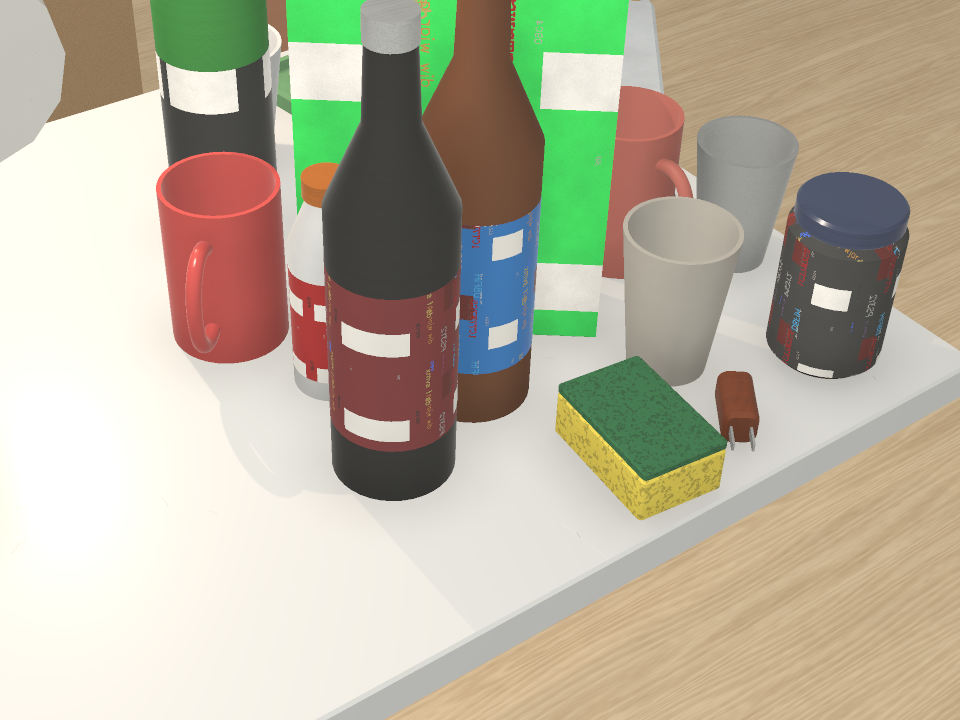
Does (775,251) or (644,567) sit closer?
(644,567)

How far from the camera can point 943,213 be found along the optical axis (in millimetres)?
2820

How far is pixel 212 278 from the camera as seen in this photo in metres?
0.972

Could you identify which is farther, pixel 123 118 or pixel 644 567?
pixel 123 118

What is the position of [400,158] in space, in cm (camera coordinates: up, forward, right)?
(10.3, 79.2, -4.1)

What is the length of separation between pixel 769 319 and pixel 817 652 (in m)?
1.078

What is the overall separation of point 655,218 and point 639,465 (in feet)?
0.607

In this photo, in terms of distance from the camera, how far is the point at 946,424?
7.750 ft

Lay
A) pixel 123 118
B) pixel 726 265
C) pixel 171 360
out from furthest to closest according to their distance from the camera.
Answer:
1. pixel 123 118
2. pixel 171 360
3. pixel 726 265

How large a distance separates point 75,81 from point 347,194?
6.242 ft

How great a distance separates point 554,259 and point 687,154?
2.002m

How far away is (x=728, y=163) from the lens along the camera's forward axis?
3.439 ft

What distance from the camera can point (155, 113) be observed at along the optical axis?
49.69 inches

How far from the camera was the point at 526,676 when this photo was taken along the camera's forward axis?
195.8 centimetres

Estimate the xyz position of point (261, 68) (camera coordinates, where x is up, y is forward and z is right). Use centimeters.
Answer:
(19.6, 103.5, -14.7)

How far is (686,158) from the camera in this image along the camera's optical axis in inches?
115.81

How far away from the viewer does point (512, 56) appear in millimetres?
917

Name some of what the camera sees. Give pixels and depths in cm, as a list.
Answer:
- cup [677, 290]: 95.1 cm
- jar [838, 274]: 96.3 cm
